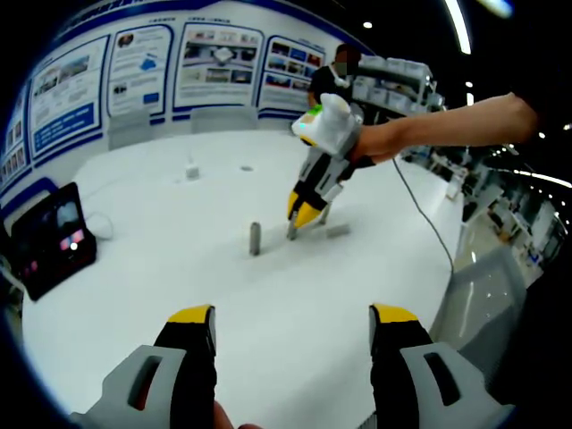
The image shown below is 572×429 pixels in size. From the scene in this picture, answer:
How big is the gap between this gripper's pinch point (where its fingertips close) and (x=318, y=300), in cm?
14.0

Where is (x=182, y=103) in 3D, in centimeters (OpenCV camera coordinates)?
(-111.0, -120.8, 148.0)

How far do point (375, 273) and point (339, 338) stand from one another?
14.4 cm

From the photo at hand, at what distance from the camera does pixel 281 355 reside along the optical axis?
17.1 centimetres

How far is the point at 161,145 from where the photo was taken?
0.681 metres

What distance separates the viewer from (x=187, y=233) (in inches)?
11.63

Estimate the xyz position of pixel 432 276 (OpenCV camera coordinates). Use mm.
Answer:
(299, 121, 300)

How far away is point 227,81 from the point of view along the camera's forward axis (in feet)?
5.284

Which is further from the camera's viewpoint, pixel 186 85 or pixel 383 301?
pixel 186 85

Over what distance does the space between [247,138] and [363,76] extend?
108.20 inches

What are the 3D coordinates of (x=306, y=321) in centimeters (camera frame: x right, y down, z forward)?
(2.1, 12.8, 21.2)

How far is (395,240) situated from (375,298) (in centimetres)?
18.6

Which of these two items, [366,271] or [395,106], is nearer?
[366,271]

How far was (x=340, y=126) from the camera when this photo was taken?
8.15 inches

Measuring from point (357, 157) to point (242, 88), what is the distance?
2163 millimetres

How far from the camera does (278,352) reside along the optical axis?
0.173 meters

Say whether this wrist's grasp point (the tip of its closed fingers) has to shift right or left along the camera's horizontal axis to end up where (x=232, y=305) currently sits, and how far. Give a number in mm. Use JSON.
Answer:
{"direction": "left", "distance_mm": 74}

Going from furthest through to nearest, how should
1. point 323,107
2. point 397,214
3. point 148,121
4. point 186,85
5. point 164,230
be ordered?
1. point 186,85
2. point 148,121
3. point 397,214
4. point 164,230
5. point 323,107

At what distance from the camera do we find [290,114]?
2356 millimetres

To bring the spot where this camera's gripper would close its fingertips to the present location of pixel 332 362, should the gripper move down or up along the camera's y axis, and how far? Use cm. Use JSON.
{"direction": "down", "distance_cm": 10.7}

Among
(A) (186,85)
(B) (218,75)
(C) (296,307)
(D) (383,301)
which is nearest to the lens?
(C) (296,307)

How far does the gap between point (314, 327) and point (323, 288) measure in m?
0.065

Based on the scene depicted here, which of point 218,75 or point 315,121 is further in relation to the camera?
point 218,75

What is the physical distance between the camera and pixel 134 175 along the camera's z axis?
1.389ft

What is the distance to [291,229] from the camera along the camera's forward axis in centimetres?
31.9

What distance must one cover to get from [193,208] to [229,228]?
100 mm

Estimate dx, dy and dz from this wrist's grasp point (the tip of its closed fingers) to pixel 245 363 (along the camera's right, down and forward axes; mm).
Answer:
(-50, 96, 41)
